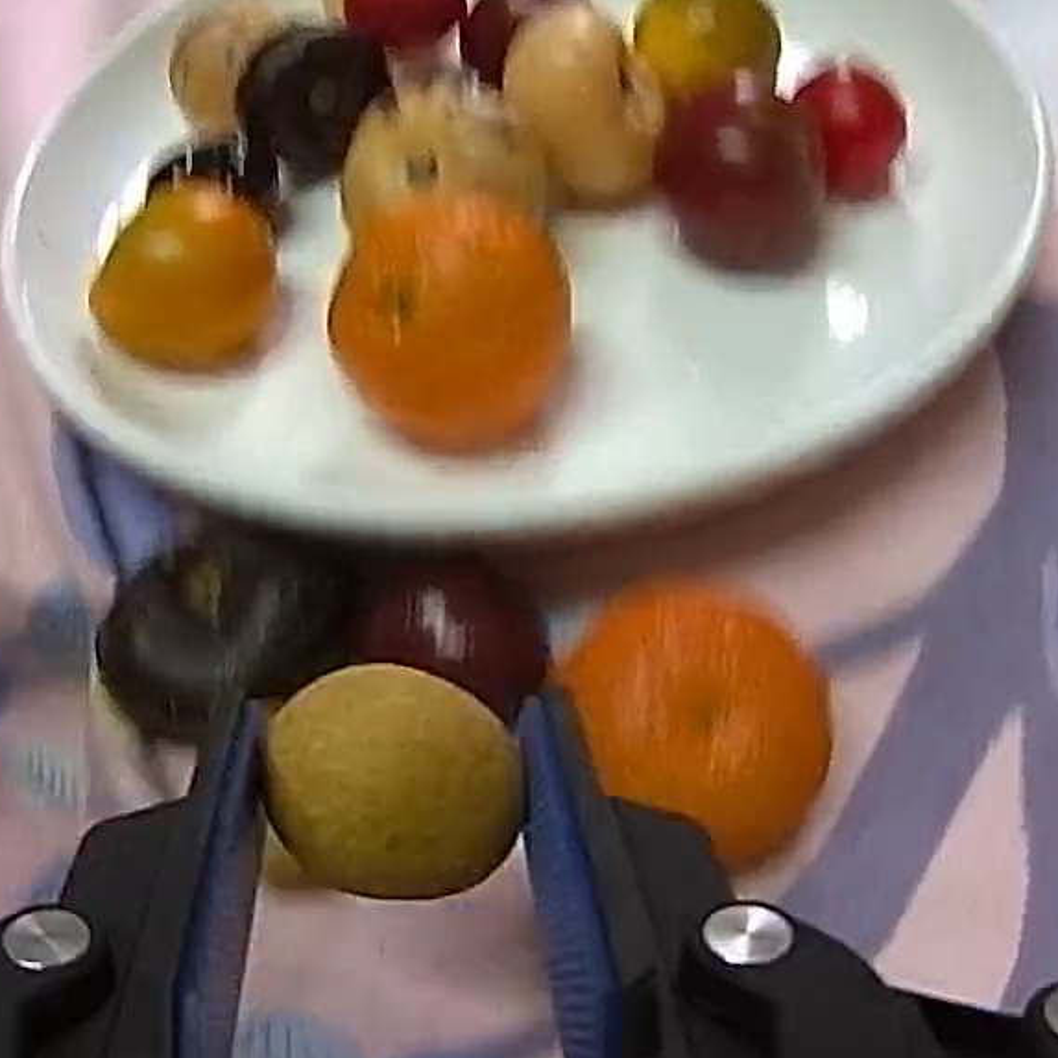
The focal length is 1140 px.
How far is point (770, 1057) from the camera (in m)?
0.064
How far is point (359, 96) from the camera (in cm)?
28.5
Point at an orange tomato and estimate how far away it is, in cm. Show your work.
Location: (185, 285)
Opposite edges: (150, 363), (234, 194)
Size in the image = √((234 - 150)² + (363 - 194)²) = 189 px
Physical size ≈ 4.1 cm
Depth = focal length · physical size / size in the image = 1140 · 4.1 / 189 = 24.7 cm
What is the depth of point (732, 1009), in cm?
7.1
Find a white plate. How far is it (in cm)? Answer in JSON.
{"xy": [708, 384], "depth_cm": 22.8}
